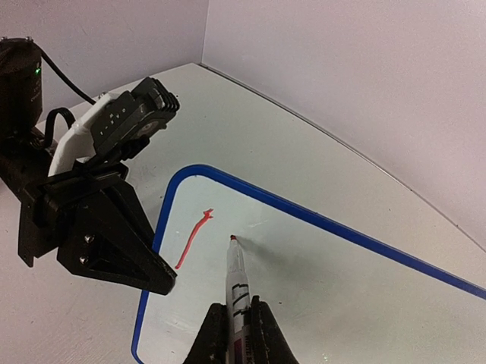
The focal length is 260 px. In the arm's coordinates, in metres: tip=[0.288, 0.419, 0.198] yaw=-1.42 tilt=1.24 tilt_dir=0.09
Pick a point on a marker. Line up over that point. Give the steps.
Marker: pixel (238, 284)
Spot straight below the gripper: (243, 313)
Error right in the picture ≈ -0.002 m
Error up in the picture ≈ 0.011 m
Picture right, in the arm's axes = (cos(yaw), sin(yaw)) = (cos(-1.42), sin(-1.42)) = (0.150, -0.989)
Picture up, in the arm's axes = (-sin(yaw), cos(yaw)) = (0.989, 0.150)
Move = error right × picture right + error up × picture up = -0.002 × (0.150, -0.989) + 0.011 × (0.989, 0.150) = (0.011, 0.004) m
Goal = tip + move = (0.288, 0.419) + (0.011, 0.004) = (0.299, 0.423) m
Length of the move = √(0.011² + 0.004²) = 0.012 m
Already lined up (within 0.02 m)? 0.012 < 0.02, so yes
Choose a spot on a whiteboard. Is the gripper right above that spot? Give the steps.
Whiteboard: pixel (356, 295)
Spot straight below the gripper: (243, 313)
Error right in the picture ≈ 0.071 m
Error up in the picture ≈ 0.015 m
Picture right, in the arm's axes = (cos(yaw), sin(yaw)) = (cos(-1.42), sin(-1.42)) = (0.150, -0.989)
Picture up, in the arm's axes = (-sin(yaw), cos(yaw)) = (0.989, 0.150)
Move = error right × picture right + error up × picture up = 0.071 × (0.150, -0.989) + 0.015 × (0.989, 0.150) = (0.025, -0.068) m
Goal = tip + move = (0.288, 0.419) + (0.025, -0.068) = (0.313, 0.351) m
Length of the move = √(0.025² + (-0.068)²) = 0.072 m
Lined up (within 0.02 m)? 0.072 ≥ 0.02, so no
